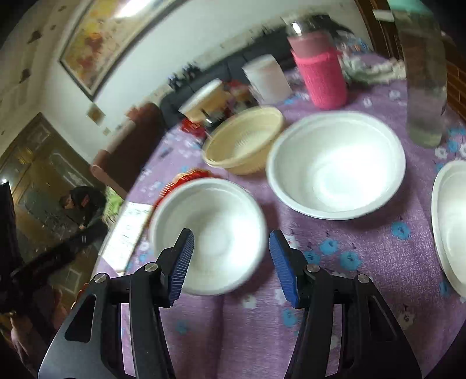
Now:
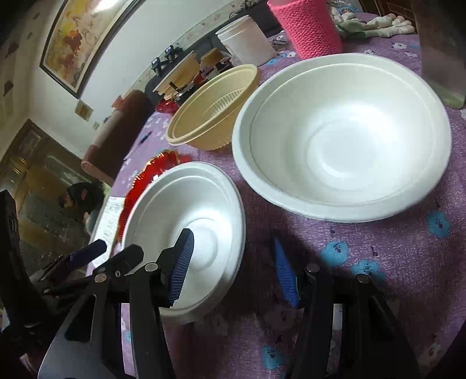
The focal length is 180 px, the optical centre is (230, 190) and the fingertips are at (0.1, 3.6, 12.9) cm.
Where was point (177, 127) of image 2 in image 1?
[213, 151]
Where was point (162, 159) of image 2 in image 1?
[195, 175]
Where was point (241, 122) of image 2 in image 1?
[273, 160]
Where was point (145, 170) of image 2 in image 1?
[176, 184]
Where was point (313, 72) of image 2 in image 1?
[323, 126]
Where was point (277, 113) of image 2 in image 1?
[296, 153]
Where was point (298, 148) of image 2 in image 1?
[308, 177]
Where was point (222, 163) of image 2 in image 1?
[250, 184]
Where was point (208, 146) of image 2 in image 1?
[240, 171]
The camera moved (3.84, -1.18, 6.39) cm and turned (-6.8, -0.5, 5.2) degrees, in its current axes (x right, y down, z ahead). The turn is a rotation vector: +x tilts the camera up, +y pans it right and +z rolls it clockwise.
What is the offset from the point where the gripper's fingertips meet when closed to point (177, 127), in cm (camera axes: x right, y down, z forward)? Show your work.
Same point in image 1: (213, 151)
Lens distortion: too large to triangulate
Estimated depth ≈ 23.5 cm
Right of the camera ≈ -7.6 cm
Down from the camera ≈ -8.9 cm
From the fingertips = (right, down, depth) − fingertips = (-7.6, -8.9, 23.5) − (0.1, 3.6, 12.9) = (-7.7, -12.5, 10.6) cm
Between the fingers? no
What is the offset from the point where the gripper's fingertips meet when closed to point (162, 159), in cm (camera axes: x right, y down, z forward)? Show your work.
Same point in image 1: (195, 175)
Lens distortion: too large to triangulate
Estimated depth ≈ 25.7 cm
Right of the camera ≈ -10.4 cm
Down from the camera ≈ -4.8 cm
From the fingertips = (right, down, depth) − fingertips = (-10.4, -4.8, 25.7) − (0.1, 3.6, 12.9) = (-10.5, -8.4, 12.8) cm
Between the fingers? no
